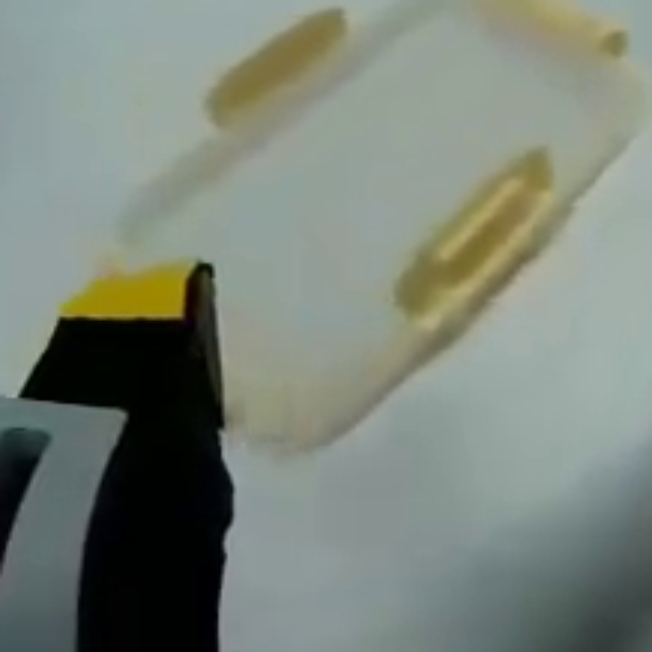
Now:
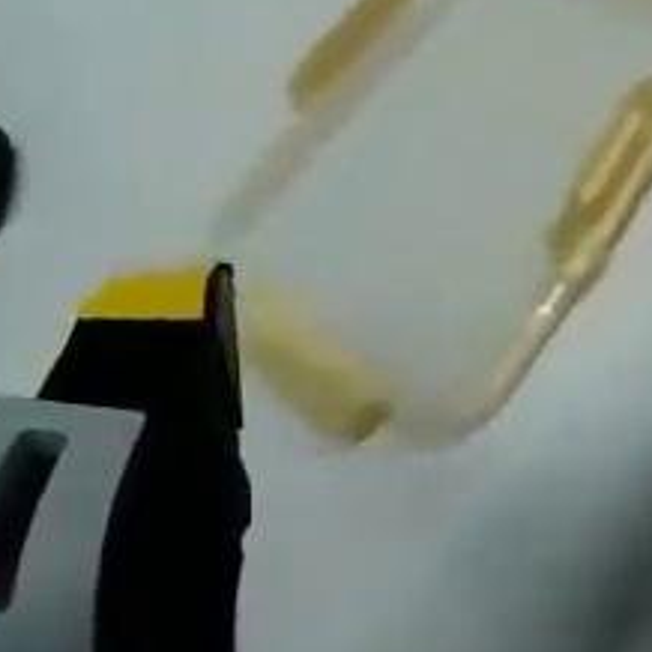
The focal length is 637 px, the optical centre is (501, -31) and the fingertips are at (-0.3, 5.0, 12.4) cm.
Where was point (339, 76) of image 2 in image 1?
[262, 98]
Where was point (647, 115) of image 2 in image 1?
[530, 184]
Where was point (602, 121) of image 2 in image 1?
[479, 183]
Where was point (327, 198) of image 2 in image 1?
[228, 211]
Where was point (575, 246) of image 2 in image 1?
[430, 302]
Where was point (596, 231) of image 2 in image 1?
[457, 291]
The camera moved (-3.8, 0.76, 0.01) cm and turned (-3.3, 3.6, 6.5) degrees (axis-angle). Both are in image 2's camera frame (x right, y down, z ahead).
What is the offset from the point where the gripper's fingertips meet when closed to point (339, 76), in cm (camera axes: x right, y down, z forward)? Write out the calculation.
In image 1: (262, 98)
Lens distortion: too large to triangulate
Estimated depth ≈ 21.2 cm
Right of the camera ≈ -5.6 cm
Down from the camera ≈ 3.7 cm
From the fingertips = (right, down, depth) - fingertips = (-5.6, 3.7, 21.2) - (-0.3, 5.0, 12.4) = (-5.3, -1.3, 8.8) cm
Between the fingers? no
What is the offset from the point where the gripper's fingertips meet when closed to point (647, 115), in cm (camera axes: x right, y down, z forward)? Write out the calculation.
In image 1: (530, 184)
Lens distortion: small
Corrected for the turn = (530, 184) rotated by (3.3, -3.6, -6.5) degrees = (512, 141)
Disparity in x = 512 - 647 = -135 px
Pixels from centre = 512 - 501 = 11 px
Depth = (focal length · move right - pixels from centre · move ahead) / disparity = (637 · (-3.8) - 11 · 0.01) / (-135) = (-2420.6 - 0.11) / (-135) = -2420.71 / (-135) = 17.9 cm
Right of the camera ≈ 4.3 cm
Down from the camera ≈ 4.2 cm
From the fingertips = (right, down, depth) - fingertips = (4.3, 4.2, 17.9) - (-0.3, 5.0, 12.4) = (4.6, -0.8, 5.5) cm
Between the fingers? no
